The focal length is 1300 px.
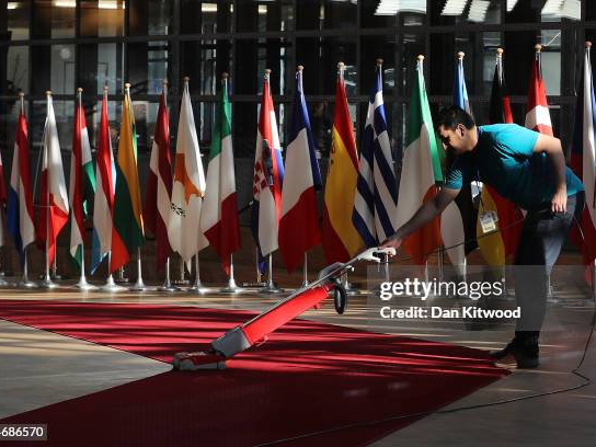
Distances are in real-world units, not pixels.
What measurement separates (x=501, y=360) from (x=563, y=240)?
0.79 m

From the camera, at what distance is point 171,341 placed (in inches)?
356

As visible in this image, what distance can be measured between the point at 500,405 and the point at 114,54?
1624cm

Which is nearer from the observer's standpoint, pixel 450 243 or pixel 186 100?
pixel 450 243

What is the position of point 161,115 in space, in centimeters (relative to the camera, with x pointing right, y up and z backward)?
(-144, 114, -1374)

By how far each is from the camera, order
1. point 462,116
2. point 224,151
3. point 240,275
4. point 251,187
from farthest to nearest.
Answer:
point 251,187, point 240,275, point 224,151, point 462,116

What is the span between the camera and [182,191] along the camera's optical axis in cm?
1333

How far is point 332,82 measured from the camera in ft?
63.5

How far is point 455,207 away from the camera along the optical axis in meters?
11.2

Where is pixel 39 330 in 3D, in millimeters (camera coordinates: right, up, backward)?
(-1925, -797, -9709)

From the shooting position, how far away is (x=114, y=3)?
2161 cm

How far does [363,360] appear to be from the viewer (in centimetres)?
790

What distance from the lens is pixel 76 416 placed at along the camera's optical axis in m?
5.94

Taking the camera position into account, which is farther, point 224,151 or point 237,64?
point 237,64

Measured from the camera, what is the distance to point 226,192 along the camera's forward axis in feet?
42.9

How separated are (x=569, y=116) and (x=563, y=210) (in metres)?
10.4

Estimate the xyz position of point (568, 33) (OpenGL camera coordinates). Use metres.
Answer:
(3.60, 2.53, -17.29)

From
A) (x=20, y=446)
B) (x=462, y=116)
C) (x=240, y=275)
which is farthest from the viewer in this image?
(x=240, y=275)

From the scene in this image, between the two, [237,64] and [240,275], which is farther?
[237,64]

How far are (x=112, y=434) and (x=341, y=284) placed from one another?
2.03m

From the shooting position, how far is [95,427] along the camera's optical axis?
5635mm

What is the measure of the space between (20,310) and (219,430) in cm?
595

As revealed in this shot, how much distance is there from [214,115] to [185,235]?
7370 mm
